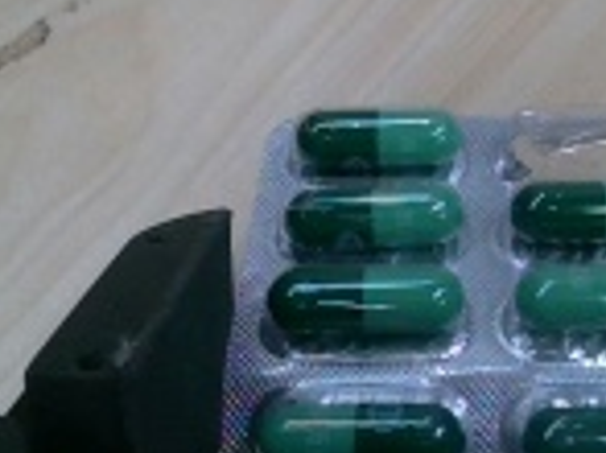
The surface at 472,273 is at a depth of 8.9 cm.
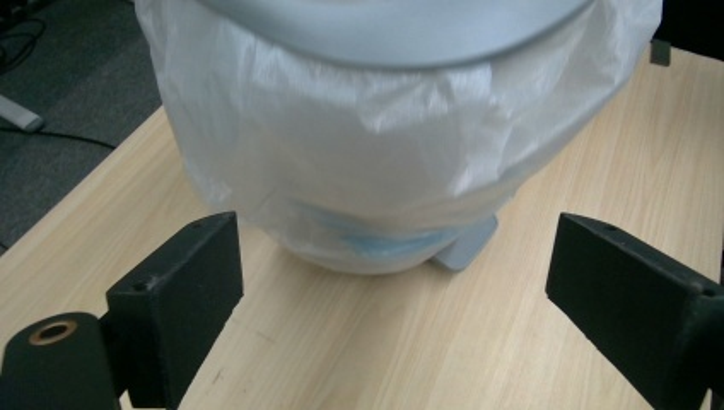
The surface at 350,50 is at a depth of 11.9 cm.
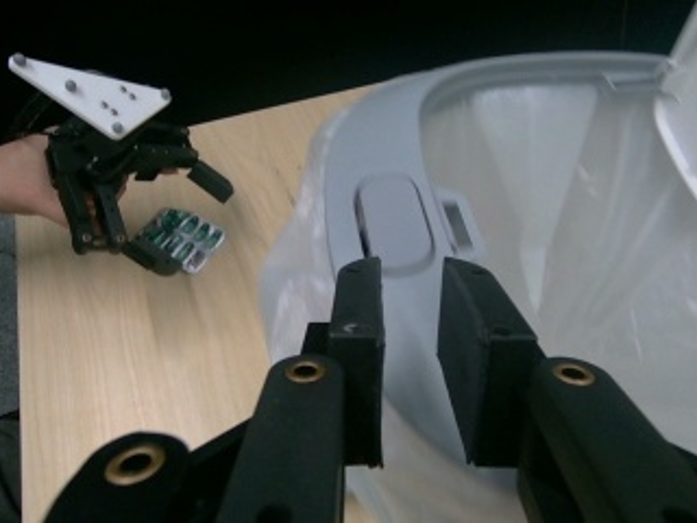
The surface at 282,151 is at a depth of 54.8 cm.
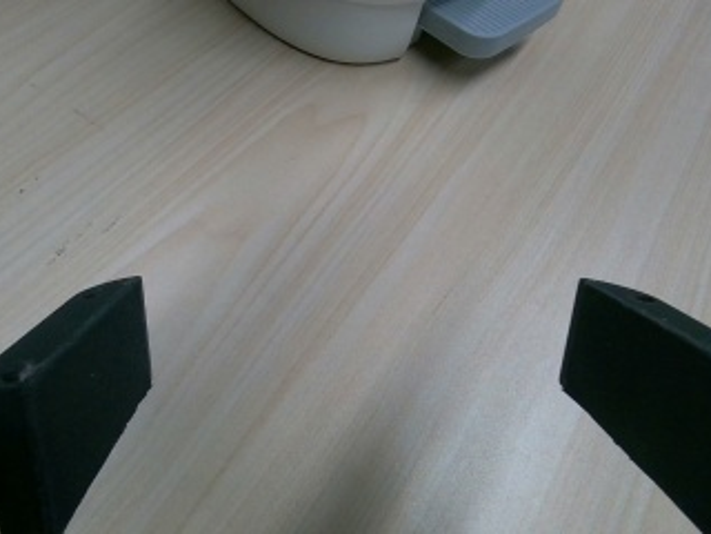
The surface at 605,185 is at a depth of 21.6 cm.
